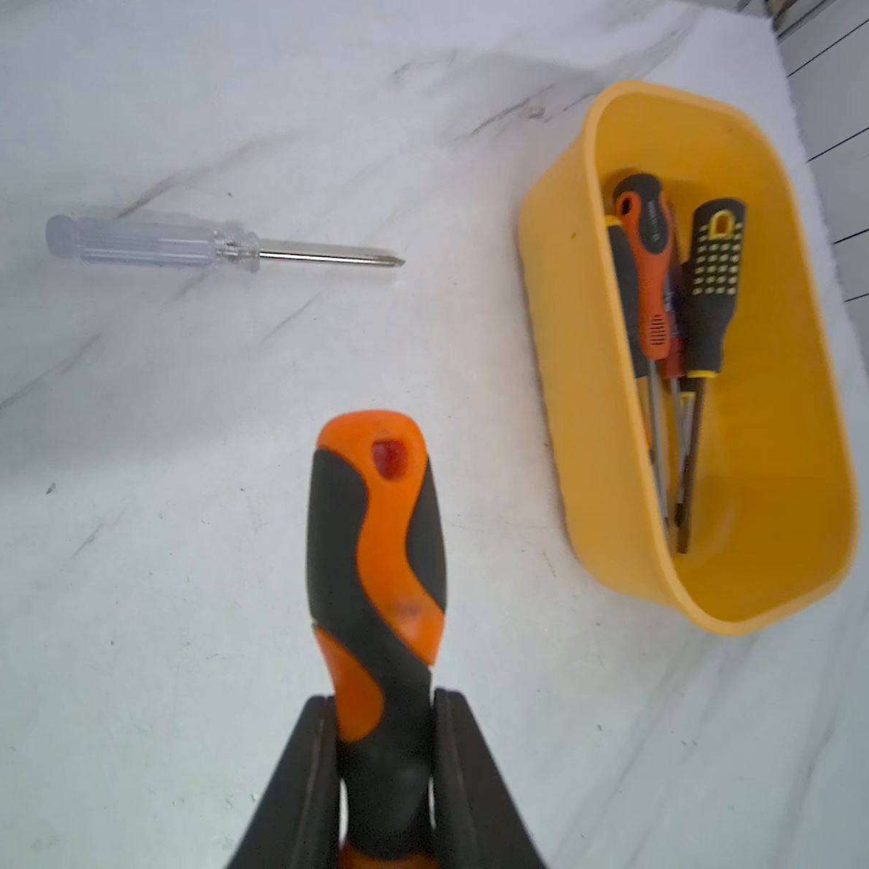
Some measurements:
- I want to know how far the storage box is from the camera.
1. 23.8 cm 2. 48.0 cm
- 1
- What's your best estimate of how long the storage box is?
1. 23.3 cm 2. 12.5 cm
- 1
- Give the 3D distance separating the orange-and-black screwdriver seen at (378, 542) and the storage box seen at (573, 421).
1. 4.7 cm 2. 9.5 cm 3. 19.1 cm 4. 38.4 cm
- 3
- What's the camera's distance to the orange-and-black screwdriver?
1. 4.3 cm 2. 7.6 cm
- 2
